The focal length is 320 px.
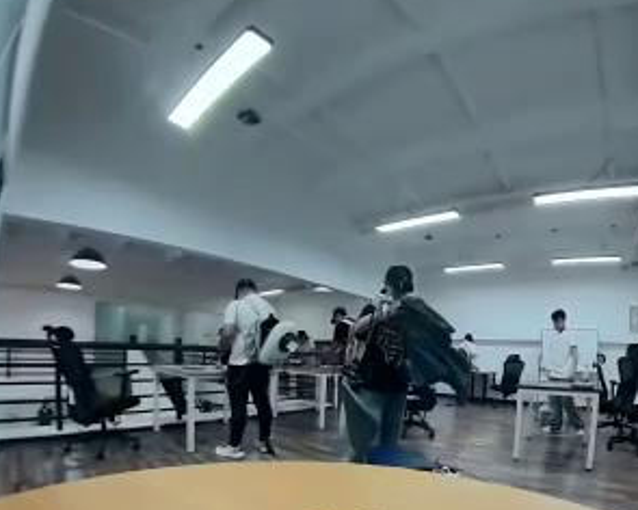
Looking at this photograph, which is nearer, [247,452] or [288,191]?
[247,452]

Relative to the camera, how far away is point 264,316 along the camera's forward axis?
107.79 inches

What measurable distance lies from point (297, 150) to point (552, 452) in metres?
4.831

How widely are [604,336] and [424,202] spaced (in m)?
4.109

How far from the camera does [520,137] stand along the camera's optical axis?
3730mm

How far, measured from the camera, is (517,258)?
573.9 centimetres

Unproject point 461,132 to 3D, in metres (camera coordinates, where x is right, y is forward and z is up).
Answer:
(1.691, 3.929, 1.571)

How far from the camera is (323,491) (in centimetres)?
42.9

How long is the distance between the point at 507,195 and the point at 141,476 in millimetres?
5451

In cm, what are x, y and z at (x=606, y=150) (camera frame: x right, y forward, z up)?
(346.3, 337.7, 157.0)

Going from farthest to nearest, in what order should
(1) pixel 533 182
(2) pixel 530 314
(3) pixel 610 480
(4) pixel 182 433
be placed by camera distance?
(2) pixel 530 314 > (1) pixel 533 182 > (4) pixel 182 433 > (3) pixel 610 480

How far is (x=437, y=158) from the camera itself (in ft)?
14.627

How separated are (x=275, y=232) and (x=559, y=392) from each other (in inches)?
164.85

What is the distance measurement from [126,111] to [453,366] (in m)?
4.083

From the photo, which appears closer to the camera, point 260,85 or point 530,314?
point 260,85

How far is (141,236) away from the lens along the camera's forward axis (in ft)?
11.670

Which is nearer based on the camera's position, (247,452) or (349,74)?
(247,452)

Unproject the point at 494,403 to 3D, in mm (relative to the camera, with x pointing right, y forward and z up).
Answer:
(3573, 5566, -2815)

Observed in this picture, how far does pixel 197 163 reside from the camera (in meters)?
4.195

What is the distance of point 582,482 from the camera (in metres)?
1.684

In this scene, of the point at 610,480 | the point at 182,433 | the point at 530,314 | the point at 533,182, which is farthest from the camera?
the point at 530,314

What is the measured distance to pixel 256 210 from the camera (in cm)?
483.0

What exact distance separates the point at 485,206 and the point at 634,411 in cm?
373.2
